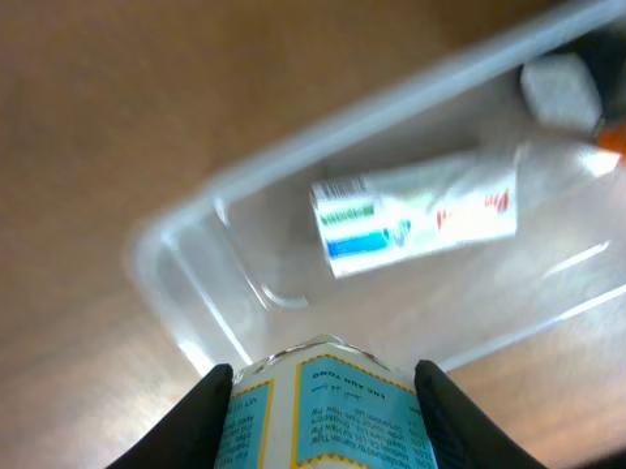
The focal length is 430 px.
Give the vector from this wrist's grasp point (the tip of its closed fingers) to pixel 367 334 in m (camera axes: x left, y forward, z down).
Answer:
(-0.039, 0.230, 0.043)

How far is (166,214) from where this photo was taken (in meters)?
0.283

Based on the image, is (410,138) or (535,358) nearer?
(410,138)

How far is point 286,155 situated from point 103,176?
11.8 centimetres

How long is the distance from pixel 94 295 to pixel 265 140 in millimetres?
165

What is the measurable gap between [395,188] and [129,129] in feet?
0.552

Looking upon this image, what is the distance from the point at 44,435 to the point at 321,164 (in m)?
0.307

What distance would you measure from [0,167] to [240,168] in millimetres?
150

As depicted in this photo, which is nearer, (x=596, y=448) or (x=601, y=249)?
(x=601, y=249)

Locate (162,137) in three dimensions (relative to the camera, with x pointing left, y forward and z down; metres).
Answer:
(0.094, 0.267, -0.060)

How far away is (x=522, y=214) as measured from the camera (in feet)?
0.972

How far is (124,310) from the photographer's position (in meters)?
0.309

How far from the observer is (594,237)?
12.09 inches

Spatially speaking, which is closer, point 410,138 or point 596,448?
point 410,138

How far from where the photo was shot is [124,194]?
28.1 centimetres

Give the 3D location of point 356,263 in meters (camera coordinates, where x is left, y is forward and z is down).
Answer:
(-0.027, 0.257, 0.018)

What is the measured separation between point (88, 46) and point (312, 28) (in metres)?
0.132

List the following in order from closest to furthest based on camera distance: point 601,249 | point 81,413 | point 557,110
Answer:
point 557,110
point 601,249
point 81,413

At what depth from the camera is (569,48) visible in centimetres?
21.0

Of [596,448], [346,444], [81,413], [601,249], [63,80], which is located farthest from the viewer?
[596,448]

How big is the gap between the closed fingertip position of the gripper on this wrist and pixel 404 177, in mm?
185

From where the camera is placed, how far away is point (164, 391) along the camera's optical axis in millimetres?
333

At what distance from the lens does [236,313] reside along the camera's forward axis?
31.2 cm

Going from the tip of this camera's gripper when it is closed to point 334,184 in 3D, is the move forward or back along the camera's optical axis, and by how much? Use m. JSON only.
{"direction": "forward", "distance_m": 0.169}

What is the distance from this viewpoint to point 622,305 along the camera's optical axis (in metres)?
0.330

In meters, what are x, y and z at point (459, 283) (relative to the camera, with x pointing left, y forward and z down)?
(-0.110, 0.314, 0.037)

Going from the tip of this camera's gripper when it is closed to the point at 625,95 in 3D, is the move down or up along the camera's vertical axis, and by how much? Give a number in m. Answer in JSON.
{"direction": "up", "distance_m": 0.098}
